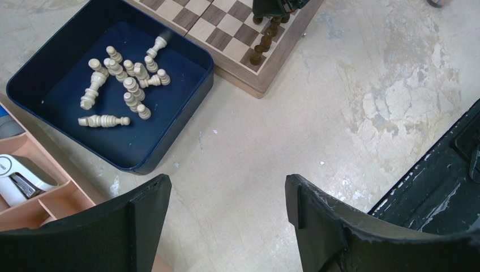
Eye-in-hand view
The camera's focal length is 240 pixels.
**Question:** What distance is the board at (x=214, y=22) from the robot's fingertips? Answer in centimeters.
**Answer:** 29.8

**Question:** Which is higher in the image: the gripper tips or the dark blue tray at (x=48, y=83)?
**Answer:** The dark blue tray at (x=48, y=83)

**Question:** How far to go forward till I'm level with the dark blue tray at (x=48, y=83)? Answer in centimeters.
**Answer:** 19.3

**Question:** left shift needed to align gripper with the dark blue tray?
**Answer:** Yes

